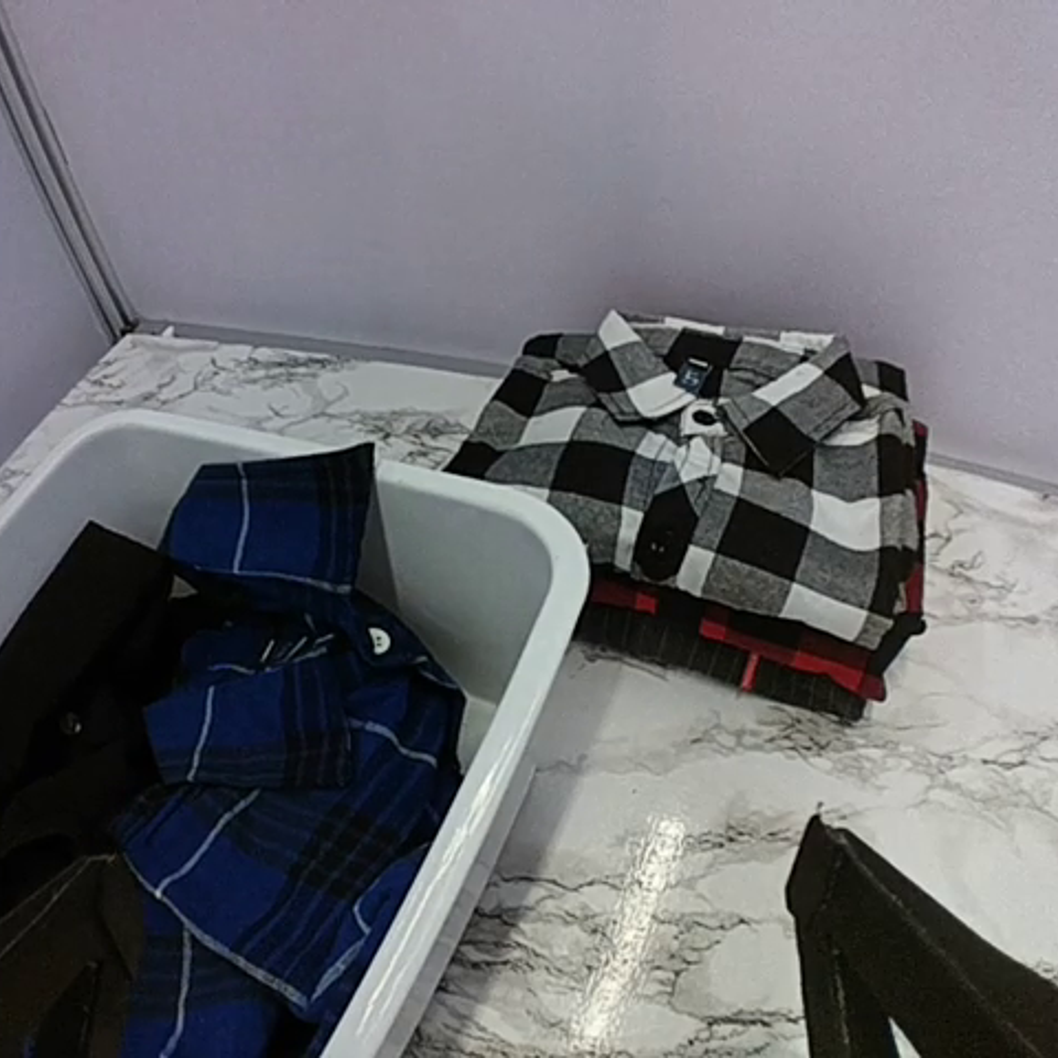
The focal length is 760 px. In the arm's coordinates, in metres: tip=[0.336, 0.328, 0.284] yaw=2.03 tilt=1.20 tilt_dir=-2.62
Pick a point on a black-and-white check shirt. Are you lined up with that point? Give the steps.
Black-and-white check shirt: pixel (728, 463)
Going straight down, the gripper lands at: (540, 1033)
Offset right in the picture ≈ 0.121 m
Offset up in the picture ≈ 0.248 m
Picture right, in the arm's axes = (cos(yaw), sin(yaw)) = (cos(2.03), sin(2.03)) = (-0.443, 0.896)
Picture up, in the arm's axes = (-sin(yaw), cos(yaw)) = (-0.896, -0.443)
Move = offset right × picture right + offset up × picture up = 0.121 × (-0.443, 0.896) + 0.248 × (-0.896, -0.443) = (-0.276, -0.001) m
New position = tip + move = (0.336, 0.328) + (-0.276, -0.001) = (0.060, 0.327) m
Distance to move = √((-0.276)² + (-0.001)²) = 0.276 m
Lined up (within 0.02 m)? 0.276 ≥ 0.02, so no
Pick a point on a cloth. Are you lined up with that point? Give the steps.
Cloth: pixel (307, 728)
Going straight down, the gripper lands at: (540, 1033)
Offset right in the picture ≈ -0.081 m
Offset up in the picture ≈ 0.113 m
Picture right, in the arm's axes = (cos(yaw), sin(yaw)) = (cos(2.03), sin(2.03)) = (-0.443, 0.896)
Picture up, in the arm's axes = (-sin(yaw), cos(yaw)) = (-0.896, -0.443)
Move = offset right × picture right + offset up × picture up = -0.081 × (-0.443, 0.896) + 0.113 × (-0.896, -0.443) = (-0.065, -0.123) m
New position = tip + move = (0.336, 0.328) + (-0.065, -0.123) = (0.271, 0.205) m
Distance to move = √((-0.065)² + (-0.123)²) = 0.139 m
Lined up (within 0.02 m)? 0.139 ≥ 0.02, so no
